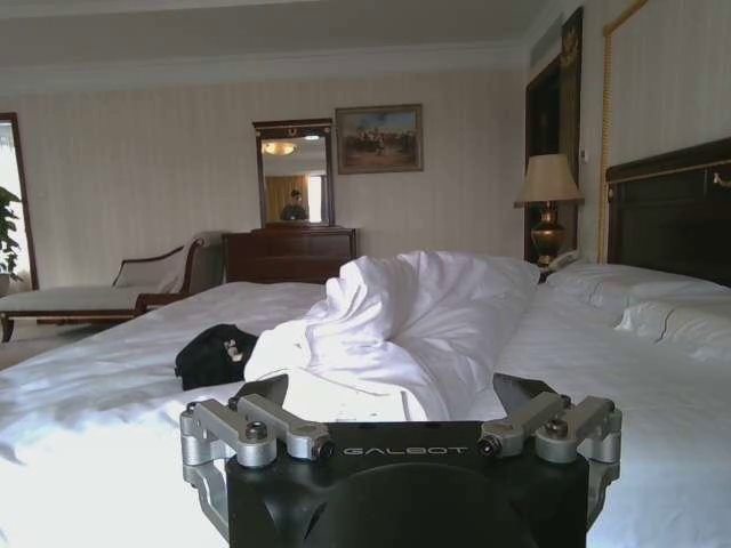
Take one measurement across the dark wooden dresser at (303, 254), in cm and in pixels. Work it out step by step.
Actual span ≈ 112.2 cm
Opposite edges: (225, 257), (355, 253)
Apparent span = sqrt((355 - 225)^2 + (257 - 253)^2) = 130 px
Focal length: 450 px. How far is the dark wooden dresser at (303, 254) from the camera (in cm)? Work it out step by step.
Distance = focal length * actual span / apparent span = 450 * 112.2 / 130 = 388.4 cm
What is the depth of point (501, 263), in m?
1.555
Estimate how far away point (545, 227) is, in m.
2.898
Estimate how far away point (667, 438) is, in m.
0.728
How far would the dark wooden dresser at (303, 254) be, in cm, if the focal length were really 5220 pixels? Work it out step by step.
Distance = focal length * actual span / apparent span = 5220 * 112.2 / 130 = 4505.3 cm
